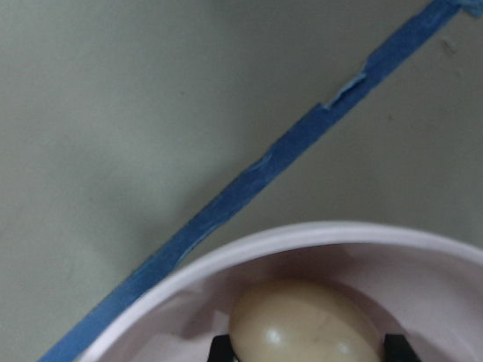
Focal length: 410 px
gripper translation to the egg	0.1 inches left, 0.7 inches up and 1.1 inches back.
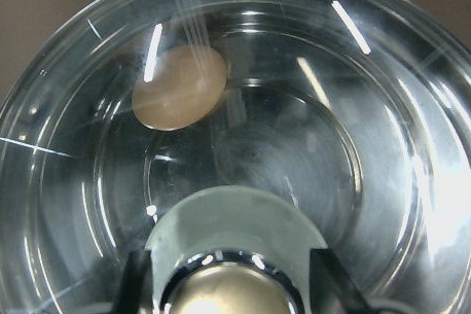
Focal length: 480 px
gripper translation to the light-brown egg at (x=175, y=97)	0.9 inches left, 2.0 inches up and 4.4 inches forward.
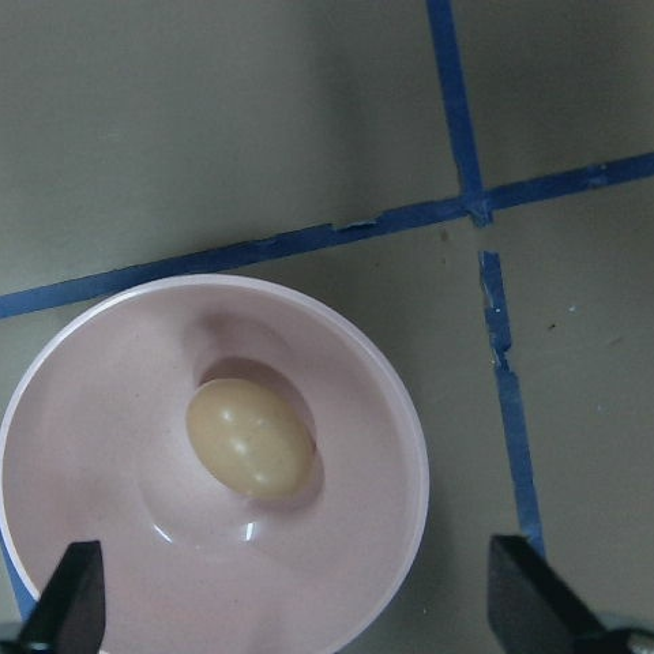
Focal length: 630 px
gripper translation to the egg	0.3 inches left, 0.2 inches up and 3.4 inches forward.
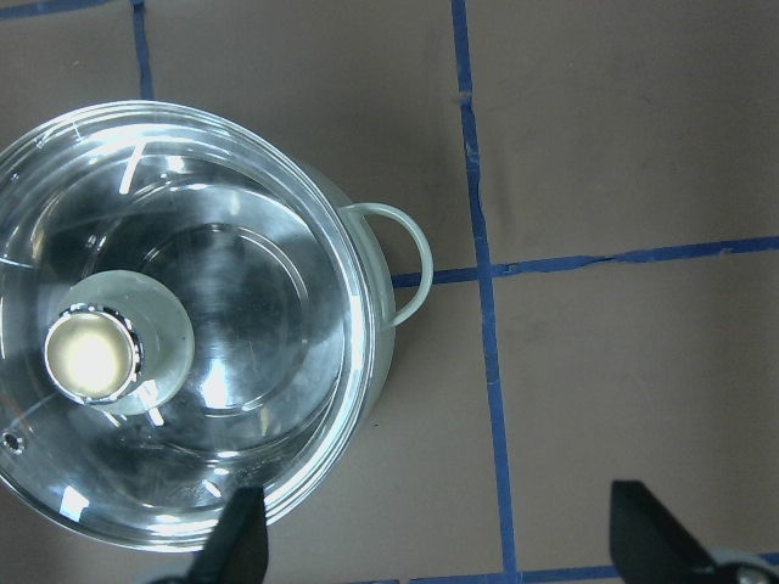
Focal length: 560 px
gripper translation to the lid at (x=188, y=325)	4.4 inches left, 1.3 inches up and 4.6 inches forward.
